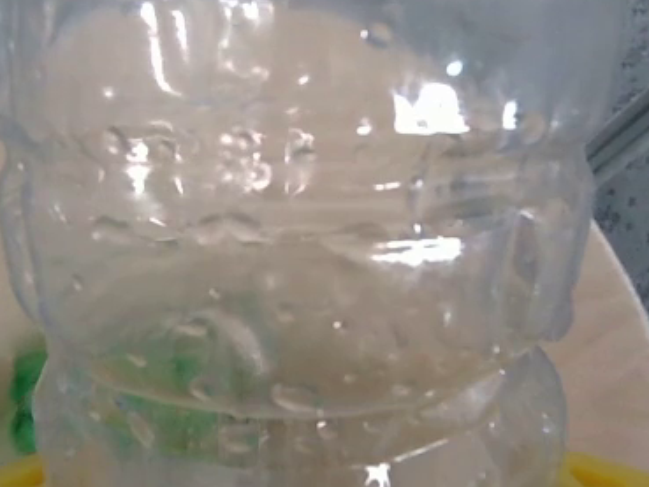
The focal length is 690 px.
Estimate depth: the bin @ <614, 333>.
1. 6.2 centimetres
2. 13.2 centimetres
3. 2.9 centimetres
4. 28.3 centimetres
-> 4. 28.3 centimetres
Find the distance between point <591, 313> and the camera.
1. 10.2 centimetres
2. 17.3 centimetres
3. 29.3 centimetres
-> 3. 29.3 centimetres
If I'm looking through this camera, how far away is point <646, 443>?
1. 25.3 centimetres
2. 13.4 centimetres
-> 1. 25.3 centimetres
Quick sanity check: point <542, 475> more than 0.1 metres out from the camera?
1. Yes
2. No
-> 2. No
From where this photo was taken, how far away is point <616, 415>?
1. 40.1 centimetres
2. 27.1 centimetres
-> 2. 27.1 centimetres
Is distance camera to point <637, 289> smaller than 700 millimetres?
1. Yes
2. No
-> 2. No
